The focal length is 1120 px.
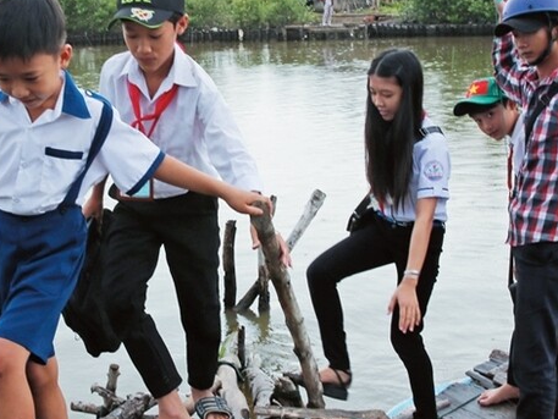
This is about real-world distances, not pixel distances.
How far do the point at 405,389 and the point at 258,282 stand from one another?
196cm

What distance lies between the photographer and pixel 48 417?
3618 mm

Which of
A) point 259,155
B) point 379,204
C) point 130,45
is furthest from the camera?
point 259,155

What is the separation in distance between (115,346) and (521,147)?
6.04ft

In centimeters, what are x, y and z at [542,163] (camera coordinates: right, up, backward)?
(99, 17, -422)

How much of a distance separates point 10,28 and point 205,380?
5.77ft

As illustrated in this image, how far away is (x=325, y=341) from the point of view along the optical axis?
515 cm

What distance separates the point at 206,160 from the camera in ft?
14.0

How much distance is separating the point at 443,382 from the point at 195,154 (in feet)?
9.29

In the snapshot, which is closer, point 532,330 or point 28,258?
point 28,258

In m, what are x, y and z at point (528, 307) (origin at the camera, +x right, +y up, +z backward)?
(0.97, -0.38, -4.35)

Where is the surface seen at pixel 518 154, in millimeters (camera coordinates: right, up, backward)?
(992, 227, -4663)

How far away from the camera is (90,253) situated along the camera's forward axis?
3.94m

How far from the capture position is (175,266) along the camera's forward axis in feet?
14.1

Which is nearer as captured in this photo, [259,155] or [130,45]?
[130,45]

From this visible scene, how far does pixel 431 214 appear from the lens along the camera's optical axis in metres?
4.71

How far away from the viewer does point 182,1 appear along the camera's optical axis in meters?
4.08

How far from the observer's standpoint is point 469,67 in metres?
25.3

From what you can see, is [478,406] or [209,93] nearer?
[209,93]

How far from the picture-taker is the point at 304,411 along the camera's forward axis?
418cm

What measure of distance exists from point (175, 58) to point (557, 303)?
1.73 m

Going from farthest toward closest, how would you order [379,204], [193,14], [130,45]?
[193,14] → [379,204] → [130,45]

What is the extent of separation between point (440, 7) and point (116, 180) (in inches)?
1418
